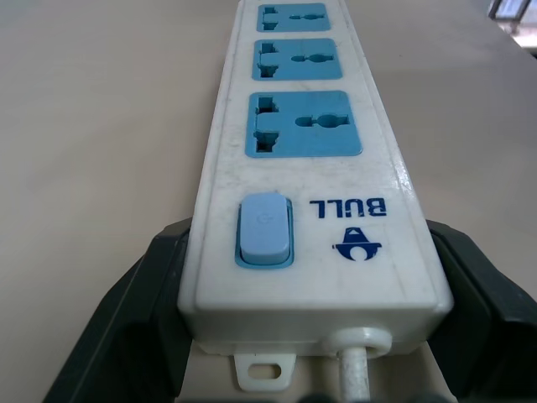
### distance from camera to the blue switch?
7.1 centimeters

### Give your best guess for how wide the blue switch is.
1.1 centimeters

